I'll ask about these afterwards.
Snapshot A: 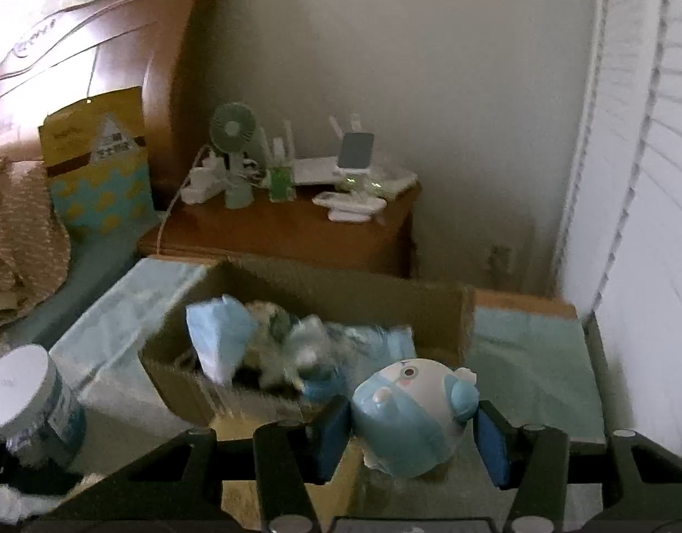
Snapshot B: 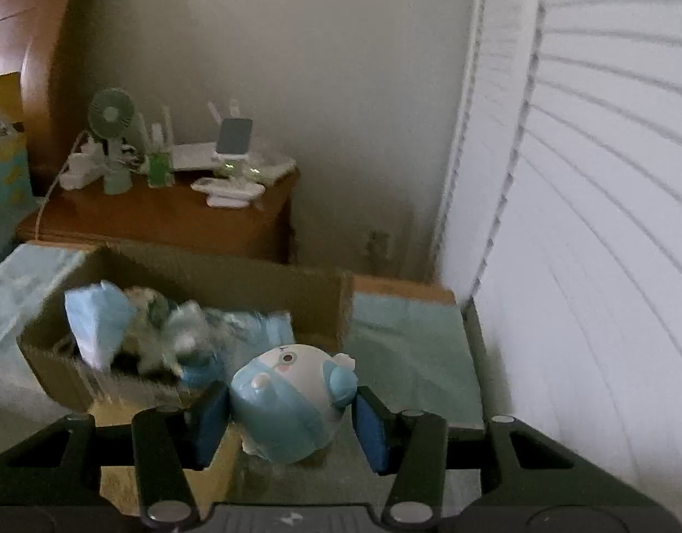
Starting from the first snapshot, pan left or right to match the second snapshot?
right

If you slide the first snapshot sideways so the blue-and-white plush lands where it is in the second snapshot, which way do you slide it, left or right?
left

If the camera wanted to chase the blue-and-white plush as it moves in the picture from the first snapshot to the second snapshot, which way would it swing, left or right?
left

